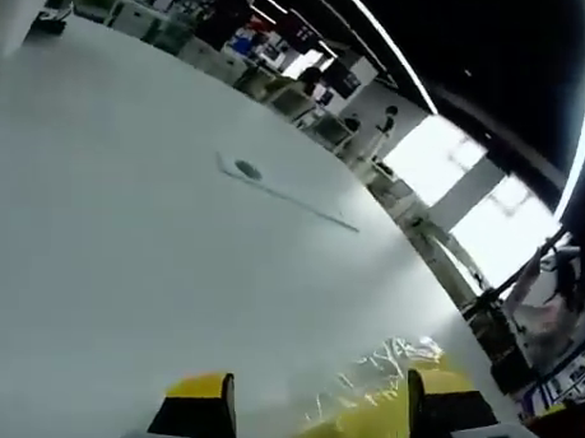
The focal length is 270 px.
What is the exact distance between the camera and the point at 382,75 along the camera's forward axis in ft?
19.372

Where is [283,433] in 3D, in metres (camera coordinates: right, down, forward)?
(-0.008, 0.115, 0.112)

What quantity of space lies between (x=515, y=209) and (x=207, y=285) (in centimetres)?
515.6

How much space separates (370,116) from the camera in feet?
19.660

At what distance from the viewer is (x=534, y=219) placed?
3228 millimetres

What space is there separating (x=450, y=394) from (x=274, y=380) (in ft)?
0.349

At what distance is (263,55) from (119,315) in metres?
3.396

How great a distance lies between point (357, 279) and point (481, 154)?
537.3cm

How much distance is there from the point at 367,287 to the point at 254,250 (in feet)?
0.596

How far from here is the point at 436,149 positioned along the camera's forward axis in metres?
4.810

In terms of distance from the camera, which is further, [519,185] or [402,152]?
[402,152]

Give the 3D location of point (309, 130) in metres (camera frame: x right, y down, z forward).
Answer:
(0.177, -1.048, 3.065)

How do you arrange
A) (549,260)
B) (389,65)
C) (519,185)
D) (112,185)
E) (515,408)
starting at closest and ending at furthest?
(112,185), (515,408), (549,260), (519,185), (389,65)

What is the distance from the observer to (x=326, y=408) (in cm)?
14.3

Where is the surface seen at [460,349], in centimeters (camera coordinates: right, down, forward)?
(34.3, 26.3, 42.6)

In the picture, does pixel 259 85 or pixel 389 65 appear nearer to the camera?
pixel 259 85

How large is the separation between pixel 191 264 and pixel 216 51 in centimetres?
264.6

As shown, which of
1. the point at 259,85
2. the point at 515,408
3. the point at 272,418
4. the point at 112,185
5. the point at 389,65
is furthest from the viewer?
the point at 389,65

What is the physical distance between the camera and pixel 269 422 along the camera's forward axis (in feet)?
0.374

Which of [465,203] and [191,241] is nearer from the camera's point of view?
[191,241]

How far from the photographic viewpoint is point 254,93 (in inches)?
98.67

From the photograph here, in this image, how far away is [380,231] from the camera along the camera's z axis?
2.130 feet

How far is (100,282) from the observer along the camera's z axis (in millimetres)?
113
